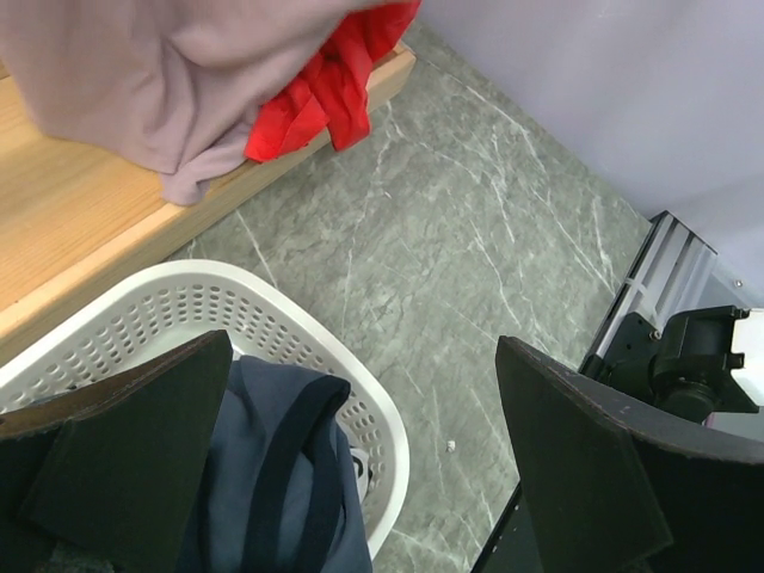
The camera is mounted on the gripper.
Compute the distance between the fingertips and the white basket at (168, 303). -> Distance is 24.7 centimeters.
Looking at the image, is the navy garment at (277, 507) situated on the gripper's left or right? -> Left, that's it.
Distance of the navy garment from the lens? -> Looks like 24.2 centimeters.
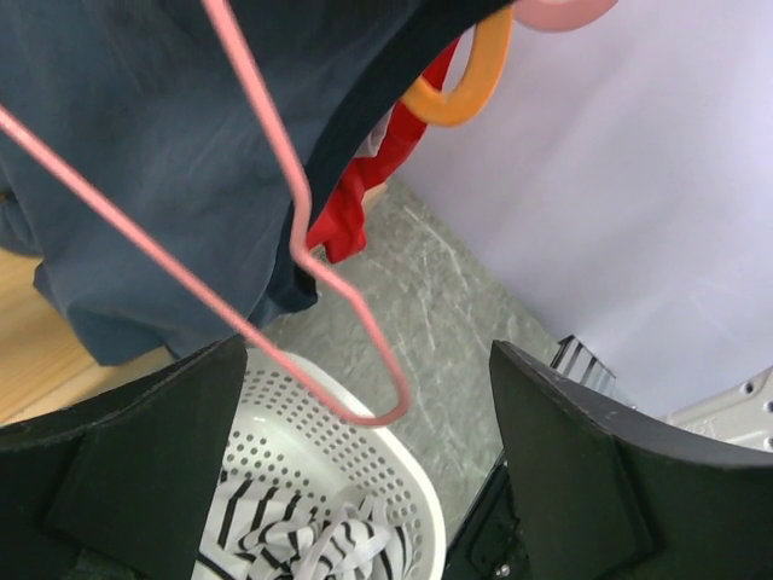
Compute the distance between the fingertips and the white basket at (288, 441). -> Distance is 31.5 centimeters.
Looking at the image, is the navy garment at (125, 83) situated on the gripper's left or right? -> Left, that's it.
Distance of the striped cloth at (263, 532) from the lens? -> Looks like 28.0 centimeters.
